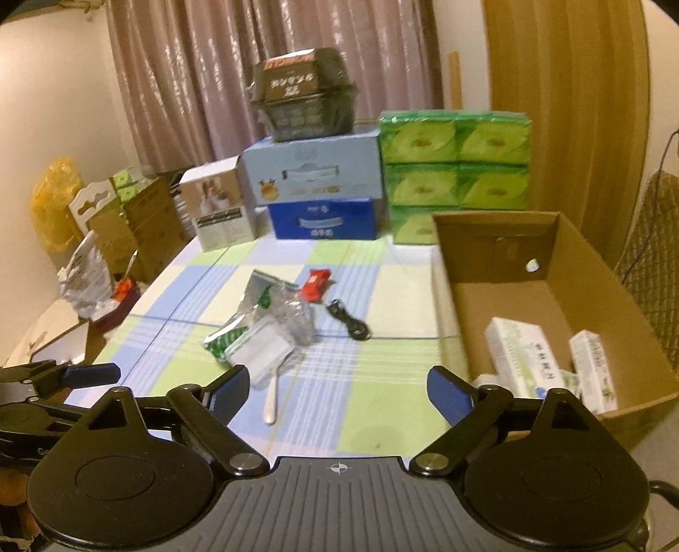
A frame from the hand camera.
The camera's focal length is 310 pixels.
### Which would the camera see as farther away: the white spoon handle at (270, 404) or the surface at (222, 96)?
I think the surface at (222, 96).

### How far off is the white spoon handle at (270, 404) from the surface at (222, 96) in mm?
It's about 1631 mm.

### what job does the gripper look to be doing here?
It looks like it's sorting or packing items from the table into a box.

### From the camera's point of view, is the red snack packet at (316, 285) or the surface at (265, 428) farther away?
That's the red snack packet at (316, 285).

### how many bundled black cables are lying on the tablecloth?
just one

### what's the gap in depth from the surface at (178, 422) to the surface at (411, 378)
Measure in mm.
The gap is 307 mm.

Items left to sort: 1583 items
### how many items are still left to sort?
There are 1583 items left to sort.

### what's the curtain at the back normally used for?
It's used to block light and give privacy at a window.

